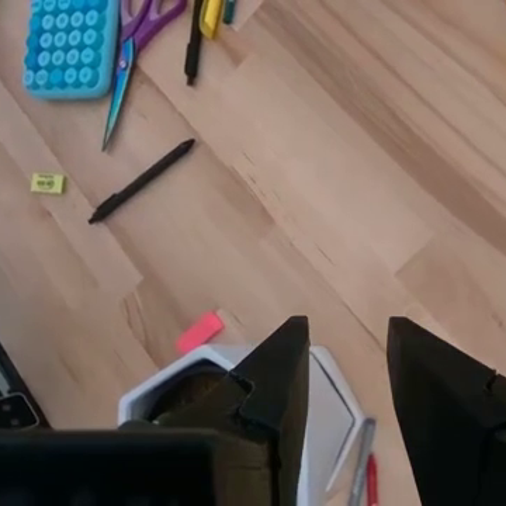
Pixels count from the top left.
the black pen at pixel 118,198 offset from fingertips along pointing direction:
35.5cm.
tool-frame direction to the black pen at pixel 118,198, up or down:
Down.
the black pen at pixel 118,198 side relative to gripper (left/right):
Left.
